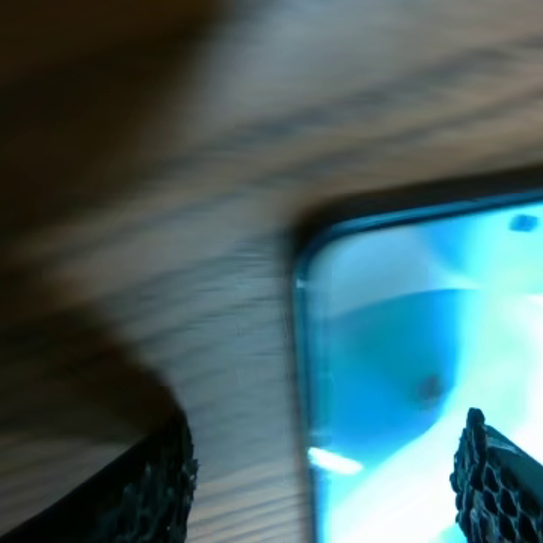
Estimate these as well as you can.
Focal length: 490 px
Does the hand's line of travel pass the phone at a distance of 0.9 inches or less?
no
